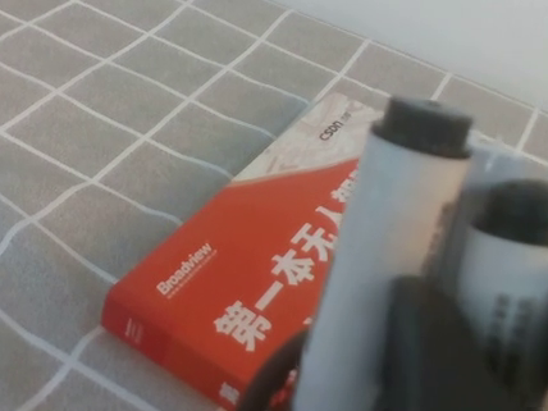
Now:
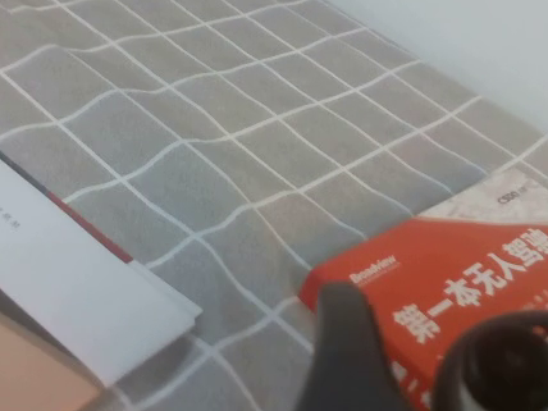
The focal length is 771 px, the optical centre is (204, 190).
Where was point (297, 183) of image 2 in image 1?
[90, 171]
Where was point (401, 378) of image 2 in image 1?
[234, 401]
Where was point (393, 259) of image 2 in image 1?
[208, 248]
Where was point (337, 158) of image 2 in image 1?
[135, 125]
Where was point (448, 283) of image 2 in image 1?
[275, 260]
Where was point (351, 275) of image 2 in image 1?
[159, 286]
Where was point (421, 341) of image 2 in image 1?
[251, 348]
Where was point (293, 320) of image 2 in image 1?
[98, 361]
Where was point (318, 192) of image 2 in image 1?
[116, 176]
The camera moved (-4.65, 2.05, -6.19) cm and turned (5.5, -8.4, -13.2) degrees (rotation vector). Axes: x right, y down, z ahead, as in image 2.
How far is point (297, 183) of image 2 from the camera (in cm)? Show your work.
Same point in image 1: (90, 171)
Lens distortion: small
Without the rotation = (90, 171) rotated by (-5.5, 8.4, 13.2) degrees = (202, 232)
Shift in x = 202 − 297 = -95 px
Pixels from centre = 202 − 204 = -2 px
Depth = (focal length × move right − pixels from centre × move ahead) ÷ shift = (771 × (-4.65) − (-2) × (-6.19)) ÷ (-95) = (-3585.15 − 12.38) ÷ (-95) = -3597.53 ÷ (-95) = 37.9 cm
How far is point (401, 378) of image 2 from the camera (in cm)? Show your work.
Same point in image 1: (234, 401)
Lens distortion: small
Without the rotation = (234, 401) rotated by (-5.5, 8.4, 13.2) degrees = (290, 500)
Shift in y = 500 − 378 = 122 px
Pixels from centre = 500 − 190 = 310 px
Depth = (focal length × move down − pixels from centre × move ahead) ÷ shift = (771 × 2.05 − 310 × (-6.19)) ÷ 122 = (1580.55 − (-1918.9)) ÷ 122 = 3499.45 ÷ 122 = 28.7 cm
